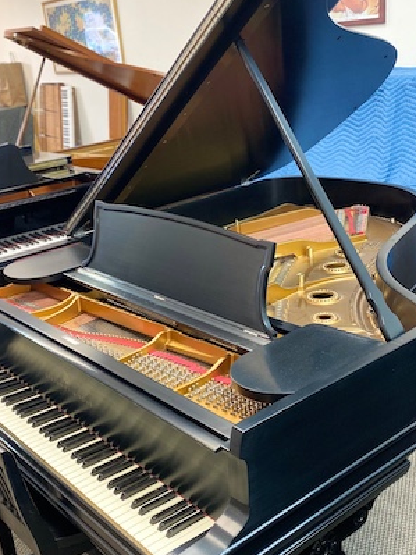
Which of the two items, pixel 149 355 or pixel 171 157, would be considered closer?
pixel 149 355

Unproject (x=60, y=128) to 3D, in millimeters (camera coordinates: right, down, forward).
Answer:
(-1521, -1529, 6828)

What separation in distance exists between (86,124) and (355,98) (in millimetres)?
4803

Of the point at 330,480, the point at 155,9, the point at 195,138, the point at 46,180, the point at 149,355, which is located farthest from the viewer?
the point at 155,9

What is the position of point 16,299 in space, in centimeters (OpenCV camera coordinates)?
(-63, 7, 214)

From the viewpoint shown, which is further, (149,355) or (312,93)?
(312,93)

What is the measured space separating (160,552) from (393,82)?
2.82m

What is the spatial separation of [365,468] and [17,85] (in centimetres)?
703

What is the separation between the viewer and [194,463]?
1.26 m

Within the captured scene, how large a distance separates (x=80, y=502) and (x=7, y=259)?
1.92 meters

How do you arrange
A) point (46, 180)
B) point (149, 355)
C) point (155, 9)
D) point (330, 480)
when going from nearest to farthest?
point (330, 480) → point (149, 355) → point (46, 180) → point (155, 9)

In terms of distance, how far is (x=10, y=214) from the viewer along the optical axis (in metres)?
3.28

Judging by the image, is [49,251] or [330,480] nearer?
[330,480]

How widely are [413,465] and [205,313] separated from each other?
53.0 inches

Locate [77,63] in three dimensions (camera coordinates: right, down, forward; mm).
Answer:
(-510, -831, 2594)

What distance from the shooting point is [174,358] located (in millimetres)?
1693

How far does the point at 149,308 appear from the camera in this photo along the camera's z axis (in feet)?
5.70

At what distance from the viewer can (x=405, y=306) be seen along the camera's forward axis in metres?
1.60

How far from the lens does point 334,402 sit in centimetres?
126

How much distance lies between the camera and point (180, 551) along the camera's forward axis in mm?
1110

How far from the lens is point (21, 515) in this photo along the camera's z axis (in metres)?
1.48

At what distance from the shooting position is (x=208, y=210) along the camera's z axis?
275cm

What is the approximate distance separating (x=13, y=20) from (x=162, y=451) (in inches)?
277
